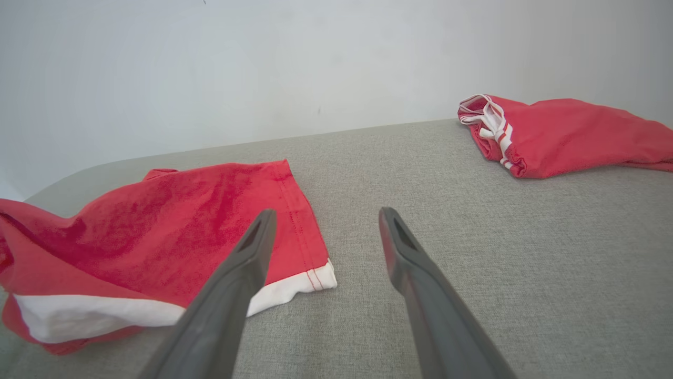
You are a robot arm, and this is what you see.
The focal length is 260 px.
Operator: Pick the farther one: the spot at <79, 132> or the spot at <460, 83>.
Robot: the spot at <79, 132>
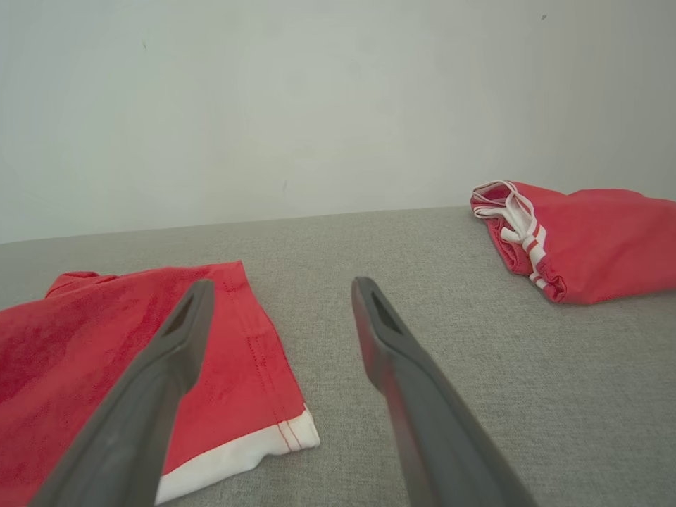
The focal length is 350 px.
Operator: Pick the farther one: the spot at <495, 89> or the spot at <608, 301>.
Robot: the spot at <495, 89>
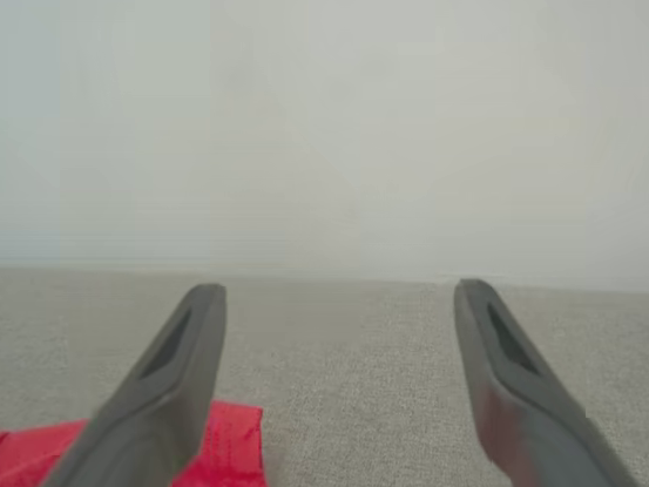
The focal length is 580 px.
Operator: Pick the farther one: the spot at <71, 290> or the spot at <575, 344>.
Robot: the spot at <71, 290>
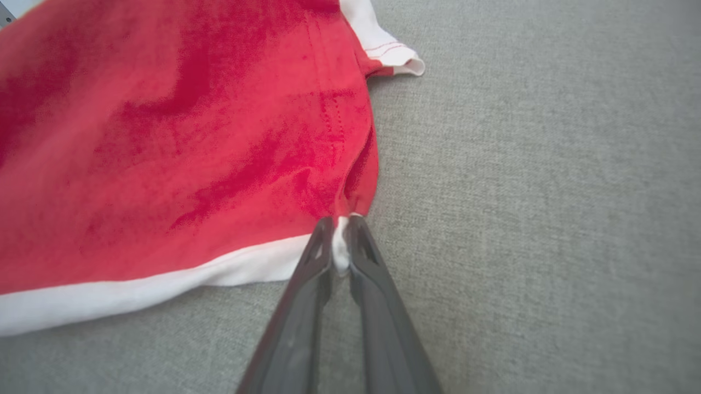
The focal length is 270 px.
Operator: Pick the farther one: the spot at <161, 316> or the spot at <598, 323>.
Robot: the spot at <161, 316>
